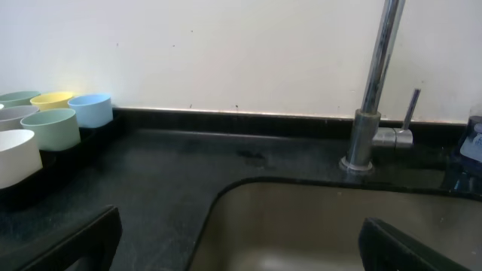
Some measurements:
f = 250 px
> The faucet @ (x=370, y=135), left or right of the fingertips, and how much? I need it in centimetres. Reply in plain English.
Just about 18.4 cm right.
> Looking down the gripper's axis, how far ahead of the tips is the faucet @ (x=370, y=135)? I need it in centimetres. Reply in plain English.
26.2 cm along the approach axis.
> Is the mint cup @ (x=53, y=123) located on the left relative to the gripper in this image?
yes
